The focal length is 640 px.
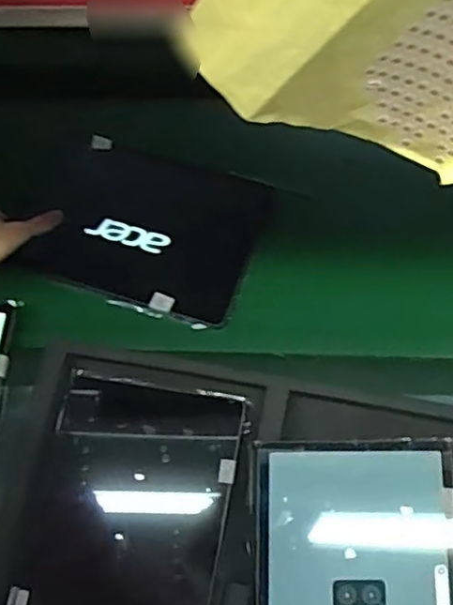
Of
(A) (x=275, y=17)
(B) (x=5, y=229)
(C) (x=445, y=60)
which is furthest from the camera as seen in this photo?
(B) (x=5, y=229)

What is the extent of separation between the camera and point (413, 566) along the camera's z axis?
19.58 inches

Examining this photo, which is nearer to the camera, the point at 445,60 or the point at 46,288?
the point at 445,60

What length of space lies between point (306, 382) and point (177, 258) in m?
0.202

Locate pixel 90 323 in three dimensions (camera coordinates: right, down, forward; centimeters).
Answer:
(-13.9, 2.3, 68.0)

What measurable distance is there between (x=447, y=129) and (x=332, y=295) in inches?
15.33

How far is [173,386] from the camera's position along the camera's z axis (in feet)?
2.031

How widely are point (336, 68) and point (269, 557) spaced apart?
415 mm

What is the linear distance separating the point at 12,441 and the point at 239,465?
0.259 metres

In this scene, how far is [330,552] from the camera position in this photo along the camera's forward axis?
512mm

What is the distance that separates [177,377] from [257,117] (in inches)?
15.86

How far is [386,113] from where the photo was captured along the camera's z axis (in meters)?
0.259

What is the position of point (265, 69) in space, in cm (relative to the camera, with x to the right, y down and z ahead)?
(1.4, -7.8, 22.0)

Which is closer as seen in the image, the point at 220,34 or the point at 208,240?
the point at 220,34

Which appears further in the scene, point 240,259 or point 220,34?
point 240,259

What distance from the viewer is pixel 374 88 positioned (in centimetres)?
24.2

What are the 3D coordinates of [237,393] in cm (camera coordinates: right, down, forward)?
(1.1, 8.7, 60.3)

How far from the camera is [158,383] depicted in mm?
622

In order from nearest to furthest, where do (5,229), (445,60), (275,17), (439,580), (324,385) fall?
(275,17)
(445,60)
(439,580)
(324,385)
(5,229)

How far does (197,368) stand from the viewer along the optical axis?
605 millimetres

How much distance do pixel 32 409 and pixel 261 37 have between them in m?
0.533

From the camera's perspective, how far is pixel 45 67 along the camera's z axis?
844 mm

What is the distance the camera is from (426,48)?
0.736 feet
